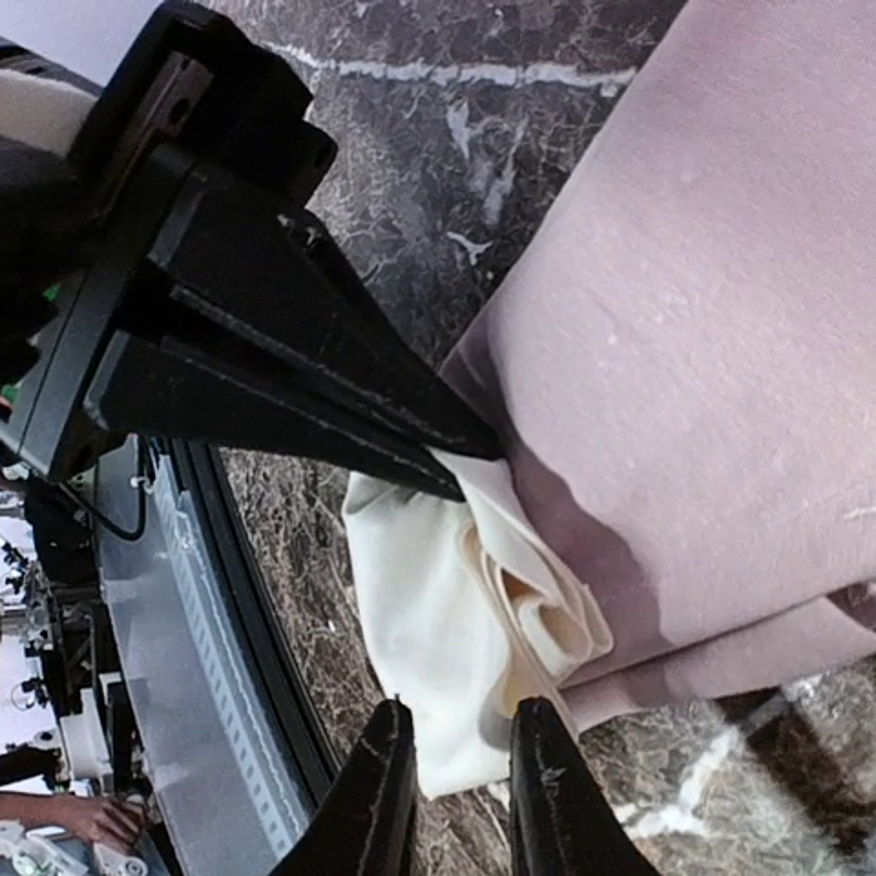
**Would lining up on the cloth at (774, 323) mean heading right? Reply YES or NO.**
YES

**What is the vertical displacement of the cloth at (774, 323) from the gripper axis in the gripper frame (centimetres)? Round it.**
up by 7

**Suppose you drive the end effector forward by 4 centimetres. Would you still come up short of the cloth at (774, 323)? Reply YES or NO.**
NO

